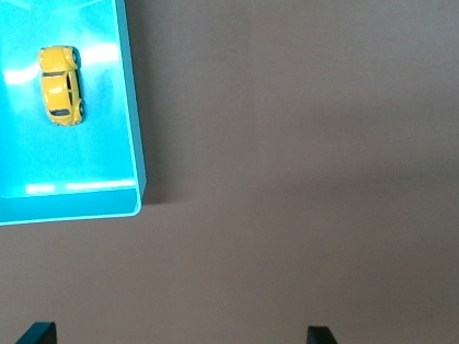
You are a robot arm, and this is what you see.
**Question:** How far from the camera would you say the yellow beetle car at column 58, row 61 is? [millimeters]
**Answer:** 555 millimeters

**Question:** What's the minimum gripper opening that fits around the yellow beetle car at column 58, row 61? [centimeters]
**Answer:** 4.6 centimeters

